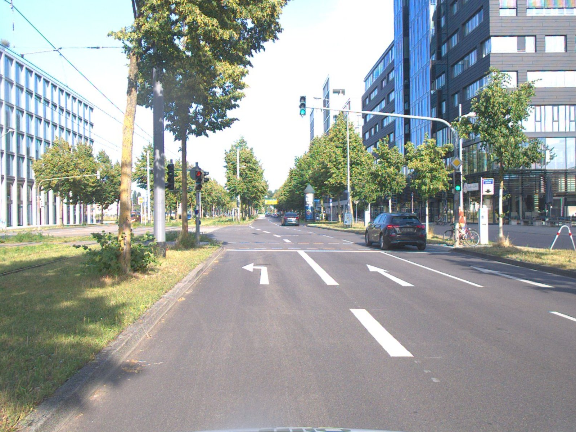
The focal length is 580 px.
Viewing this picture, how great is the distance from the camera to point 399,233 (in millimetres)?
22496

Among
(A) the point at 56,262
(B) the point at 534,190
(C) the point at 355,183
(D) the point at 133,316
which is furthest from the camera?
(B) the point at 534,190

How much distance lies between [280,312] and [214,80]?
1247 cm

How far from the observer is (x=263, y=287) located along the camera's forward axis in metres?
11.5

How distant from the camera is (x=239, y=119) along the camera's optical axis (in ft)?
79.2

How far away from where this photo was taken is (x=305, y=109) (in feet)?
83.7

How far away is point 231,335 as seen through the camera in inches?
280

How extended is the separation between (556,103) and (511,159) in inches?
1583

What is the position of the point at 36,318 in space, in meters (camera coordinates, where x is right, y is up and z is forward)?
(-3.21, -1.25, 7.34)

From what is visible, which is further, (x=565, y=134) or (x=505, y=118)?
(x=565, y=134)

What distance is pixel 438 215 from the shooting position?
62516 millimetres

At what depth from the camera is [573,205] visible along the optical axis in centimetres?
5664

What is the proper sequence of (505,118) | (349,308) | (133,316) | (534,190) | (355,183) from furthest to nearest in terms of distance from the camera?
(534,190), (355,183), (505,118), (349,308), (133,316)

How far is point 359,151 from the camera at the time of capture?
56.7 metres

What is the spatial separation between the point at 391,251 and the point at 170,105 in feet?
32.0

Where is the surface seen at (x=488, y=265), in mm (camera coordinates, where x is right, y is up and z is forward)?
(5845, -1361, 17094)

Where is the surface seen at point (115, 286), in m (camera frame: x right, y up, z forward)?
(-3.19, -1.24, 10.65)

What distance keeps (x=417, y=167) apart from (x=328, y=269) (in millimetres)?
17110

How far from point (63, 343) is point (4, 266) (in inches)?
412

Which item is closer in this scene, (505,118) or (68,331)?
(68,331)

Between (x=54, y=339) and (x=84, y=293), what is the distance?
143 inches

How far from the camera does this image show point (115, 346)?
5898 millimetres

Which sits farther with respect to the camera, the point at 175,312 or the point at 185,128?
the point at 185,128
